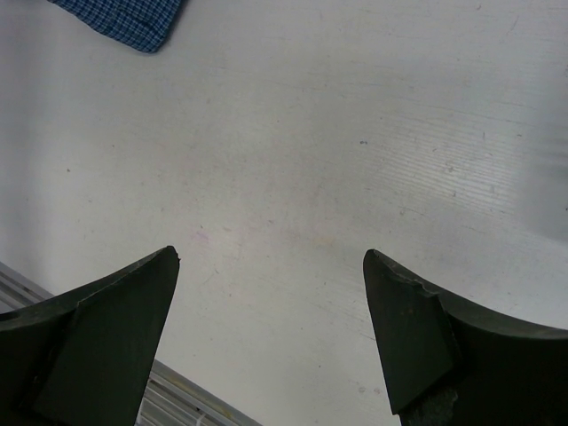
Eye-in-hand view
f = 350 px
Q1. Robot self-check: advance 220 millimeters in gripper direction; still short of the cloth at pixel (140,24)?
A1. Yep

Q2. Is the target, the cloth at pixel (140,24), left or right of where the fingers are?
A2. Left for the cloth at pixel (140,24).

